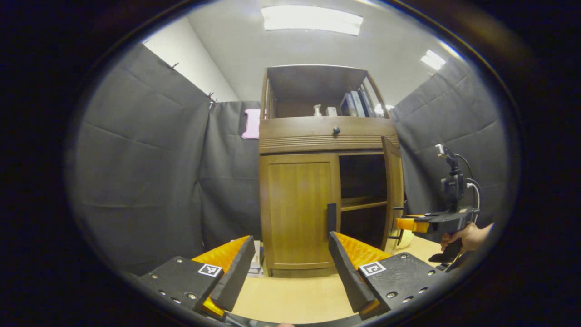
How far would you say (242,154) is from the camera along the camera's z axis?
1120mm

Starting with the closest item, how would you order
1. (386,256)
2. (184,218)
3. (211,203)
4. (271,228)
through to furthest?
(386,256)
(271,228)
(184,218)
(211,203)

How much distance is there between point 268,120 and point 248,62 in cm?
214.7

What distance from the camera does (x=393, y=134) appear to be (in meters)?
0.44

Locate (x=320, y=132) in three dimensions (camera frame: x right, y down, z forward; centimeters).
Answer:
(9.8, -12.3, 45.9)

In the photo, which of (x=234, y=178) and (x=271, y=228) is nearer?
(x=271, y=228)

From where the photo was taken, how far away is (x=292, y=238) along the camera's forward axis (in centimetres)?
41.3

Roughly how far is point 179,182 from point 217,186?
1.011ft

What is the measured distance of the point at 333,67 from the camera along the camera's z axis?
0.66 meters

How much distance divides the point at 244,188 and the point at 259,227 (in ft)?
1.18

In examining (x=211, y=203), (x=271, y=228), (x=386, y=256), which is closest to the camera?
(x=386, y=256)

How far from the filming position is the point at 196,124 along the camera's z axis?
39.82 inches

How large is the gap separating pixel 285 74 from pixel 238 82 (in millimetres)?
1956

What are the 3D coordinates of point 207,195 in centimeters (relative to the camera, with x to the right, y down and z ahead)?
(-63.2, 26.0, 96.2)

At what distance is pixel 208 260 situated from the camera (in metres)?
0.09

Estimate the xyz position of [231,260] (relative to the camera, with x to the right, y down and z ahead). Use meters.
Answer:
(-0.053, 0.098, 0.097)

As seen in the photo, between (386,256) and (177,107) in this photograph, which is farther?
(177,107)

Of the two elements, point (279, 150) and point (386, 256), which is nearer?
point (386, 256)

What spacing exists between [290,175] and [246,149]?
2.655 ft

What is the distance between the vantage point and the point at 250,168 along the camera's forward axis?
1.10m

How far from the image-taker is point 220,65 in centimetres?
164.8

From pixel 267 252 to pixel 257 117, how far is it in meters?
1.19

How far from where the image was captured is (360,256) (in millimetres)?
94
